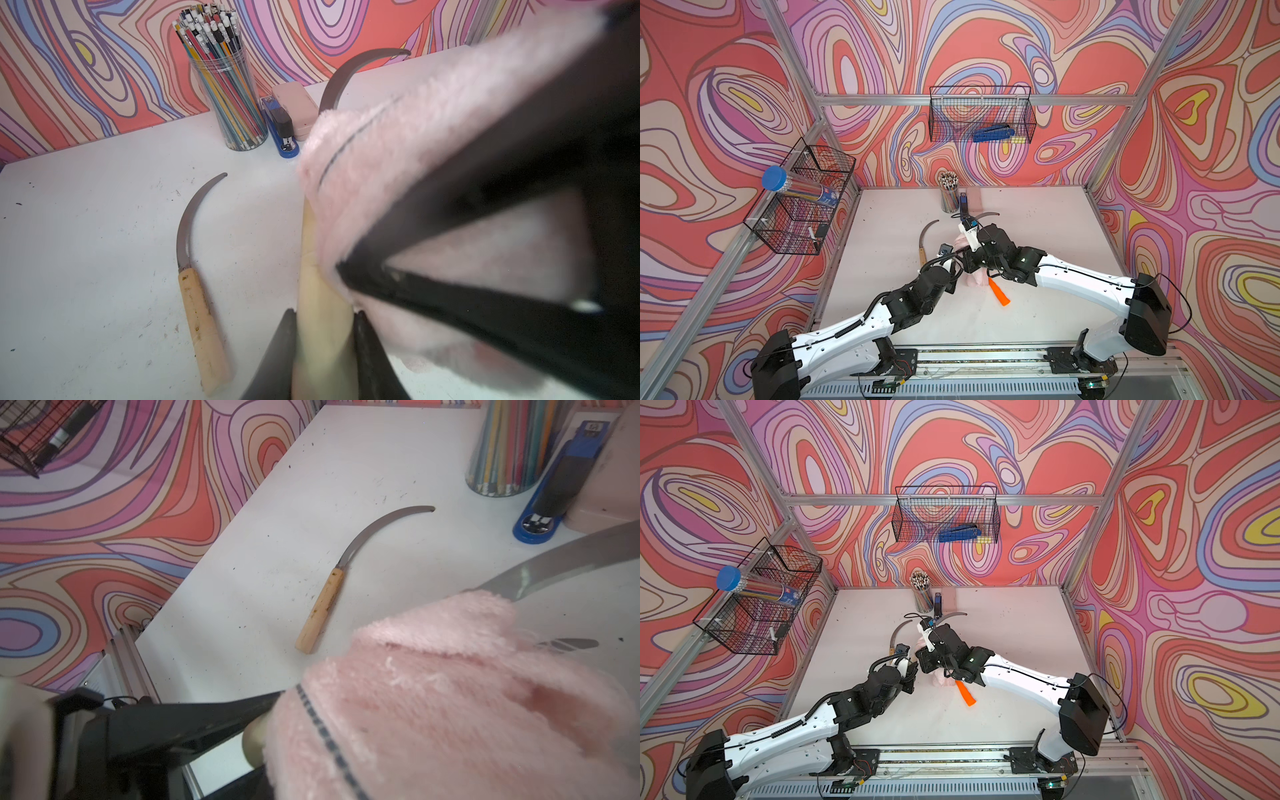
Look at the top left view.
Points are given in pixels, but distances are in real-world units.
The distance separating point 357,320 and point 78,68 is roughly 61.0 cm.
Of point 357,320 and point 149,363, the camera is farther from point 149,363.
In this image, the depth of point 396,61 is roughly 60.7 cm.
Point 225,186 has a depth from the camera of 37.1 cm.
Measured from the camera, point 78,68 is 40.0 cm away.
